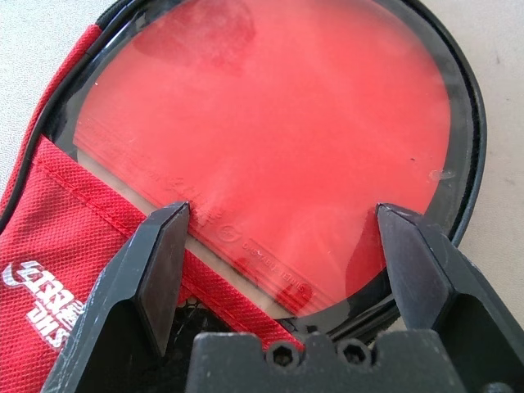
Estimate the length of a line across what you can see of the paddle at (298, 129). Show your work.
True span ≈ 13.8 cm
Endpoints: (157, 20), (391, 201)
Apparent span = √((391 - 157)² + (201 - 20)²) = 296 px
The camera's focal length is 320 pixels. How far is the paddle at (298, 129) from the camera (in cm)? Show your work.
Depth = focal length · true span / apparent span = 320 · 13.8 / 296 = 14.9 cm
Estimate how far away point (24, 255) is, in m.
0.119
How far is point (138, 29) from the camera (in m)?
0.154
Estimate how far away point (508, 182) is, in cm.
15.0
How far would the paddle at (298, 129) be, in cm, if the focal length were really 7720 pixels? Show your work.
Depth = focal length · true span / apparent span = 7720 · 13.8 / 296 = 359.9 cm
